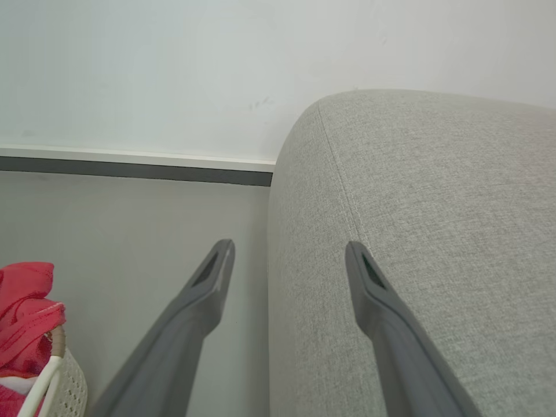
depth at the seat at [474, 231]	15.2 cm
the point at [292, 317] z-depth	19.0 cm
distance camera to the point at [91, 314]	43.5 cm
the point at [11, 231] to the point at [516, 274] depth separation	40.3 cm
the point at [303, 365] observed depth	15.9 cm
